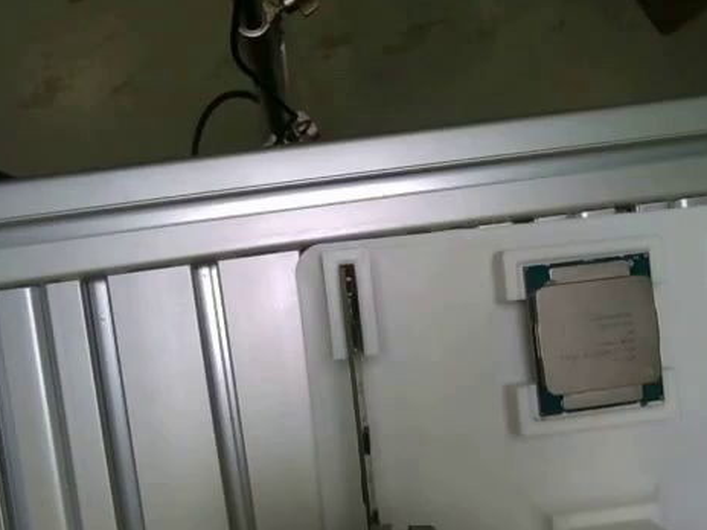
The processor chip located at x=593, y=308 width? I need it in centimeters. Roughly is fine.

4 cm.

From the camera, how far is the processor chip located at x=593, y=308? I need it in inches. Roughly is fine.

8 in.

